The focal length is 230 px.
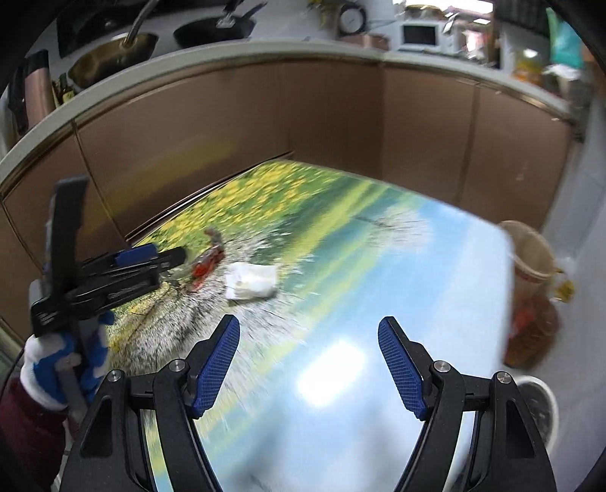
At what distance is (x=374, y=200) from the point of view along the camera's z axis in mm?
386

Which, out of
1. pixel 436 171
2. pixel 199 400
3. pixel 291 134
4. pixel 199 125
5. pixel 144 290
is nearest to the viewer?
pixel 199 400

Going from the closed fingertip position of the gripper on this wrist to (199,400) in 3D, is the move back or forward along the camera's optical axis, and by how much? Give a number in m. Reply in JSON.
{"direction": "back", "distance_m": 0.067}

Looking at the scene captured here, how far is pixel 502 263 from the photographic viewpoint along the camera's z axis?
25.4 centimetres

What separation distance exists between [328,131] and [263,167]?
15.15 inches

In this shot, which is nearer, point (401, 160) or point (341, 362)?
point (341, 362)

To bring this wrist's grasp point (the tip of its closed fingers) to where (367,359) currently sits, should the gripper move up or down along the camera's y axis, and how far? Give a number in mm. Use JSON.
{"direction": "down", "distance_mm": 59}

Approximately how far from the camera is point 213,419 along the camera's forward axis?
6.39 inches

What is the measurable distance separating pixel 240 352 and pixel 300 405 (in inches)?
3.14

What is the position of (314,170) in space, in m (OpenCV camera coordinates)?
(0.014, -0.192, 0.491)

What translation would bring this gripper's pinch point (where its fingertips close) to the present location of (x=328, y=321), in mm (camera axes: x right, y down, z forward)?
(20, 29, 104)

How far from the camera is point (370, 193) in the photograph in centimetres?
40.5

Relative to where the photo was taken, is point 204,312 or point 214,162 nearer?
point 204,312

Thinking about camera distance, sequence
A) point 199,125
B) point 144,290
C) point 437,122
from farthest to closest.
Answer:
point 437,122, point 199,125, point 144,290

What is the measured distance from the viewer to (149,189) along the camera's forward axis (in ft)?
1.450

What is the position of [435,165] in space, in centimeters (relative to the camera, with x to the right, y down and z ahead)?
(58.9, -42.9, 90.7)

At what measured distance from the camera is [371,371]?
0.189 metres

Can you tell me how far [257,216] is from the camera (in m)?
0.384

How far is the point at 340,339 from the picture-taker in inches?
8.56

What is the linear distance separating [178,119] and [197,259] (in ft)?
1.236

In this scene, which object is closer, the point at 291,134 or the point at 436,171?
the point at 291,134

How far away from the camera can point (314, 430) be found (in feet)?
0.512

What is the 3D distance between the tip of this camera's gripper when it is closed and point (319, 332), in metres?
0.104

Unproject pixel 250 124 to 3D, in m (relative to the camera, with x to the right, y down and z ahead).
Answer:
(-0.158, -0.365, 0.552)

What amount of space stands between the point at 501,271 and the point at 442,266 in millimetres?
100

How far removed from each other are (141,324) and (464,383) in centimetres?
33.3

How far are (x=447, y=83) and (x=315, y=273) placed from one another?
3.204 feet
